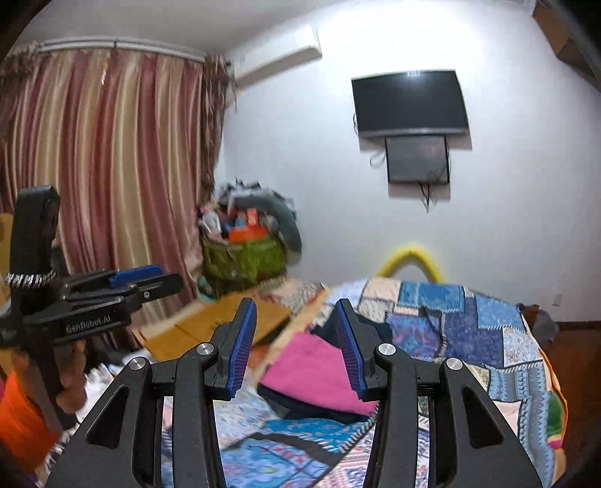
| the point at (196, 161) range from camera | 184 cm |
| the point at (168, 146) vs the point at (147, 365) nearer | the point at (147, 365) |
| farther object (the point at (213, 164) | the point at (166, 165)) | the point at (213, 164) |
| range the point at (425, 232) to the point at (467, 214) | 32 cm |
| distance camera to the point at (425, 232) | 133 cm |
| the point at (467, 214) distance to camera | 114 cm |
| straight-line distance the point at (168, 146) to the point at (166, 165) | 17 cm |
| Euclidean the point at (196, 161)–the point at (147, 365) | 212 cm |
